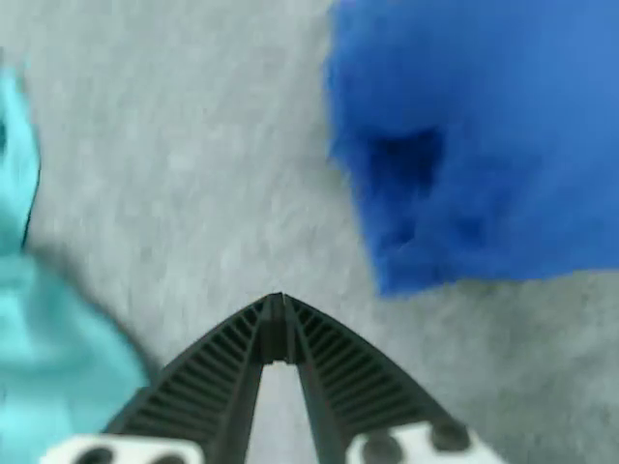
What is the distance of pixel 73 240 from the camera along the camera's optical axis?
0.258 metres

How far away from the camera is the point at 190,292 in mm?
251

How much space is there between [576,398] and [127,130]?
0.284 m

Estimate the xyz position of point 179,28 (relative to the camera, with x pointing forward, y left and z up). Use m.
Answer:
(0.247, 0.073, 0.115)

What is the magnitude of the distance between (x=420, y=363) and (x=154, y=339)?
15.1 centimetres

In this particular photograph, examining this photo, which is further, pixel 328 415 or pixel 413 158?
pixel 413 158

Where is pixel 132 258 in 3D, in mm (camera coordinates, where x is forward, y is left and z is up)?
(254, 102, -15)

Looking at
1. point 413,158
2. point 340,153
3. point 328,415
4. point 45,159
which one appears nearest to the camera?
point 328,415

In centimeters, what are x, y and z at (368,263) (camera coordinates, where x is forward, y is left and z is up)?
(23.8, -3.3, -1.6)

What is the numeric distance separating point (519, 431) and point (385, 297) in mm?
97

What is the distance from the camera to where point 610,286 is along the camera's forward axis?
0.729ft

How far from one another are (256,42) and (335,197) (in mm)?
96

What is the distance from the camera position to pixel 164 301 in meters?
0.253

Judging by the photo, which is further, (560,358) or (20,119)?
(20,119)

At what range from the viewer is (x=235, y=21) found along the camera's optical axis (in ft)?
0.794

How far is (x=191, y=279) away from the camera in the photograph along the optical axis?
0.821ft

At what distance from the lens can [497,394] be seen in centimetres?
23.0

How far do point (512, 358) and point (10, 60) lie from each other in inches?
13.02

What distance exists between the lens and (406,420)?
8.1 centimetres

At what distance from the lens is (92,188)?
25.6 centimetres

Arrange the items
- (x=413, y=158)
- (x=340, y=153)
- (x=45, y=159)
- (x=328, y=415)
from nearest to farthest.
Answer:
(x=328, y=415), (x=413, y=158), (x=340, y=153), (x=45, y=159)

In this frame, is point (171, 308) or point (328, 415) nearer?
point (328, 415)
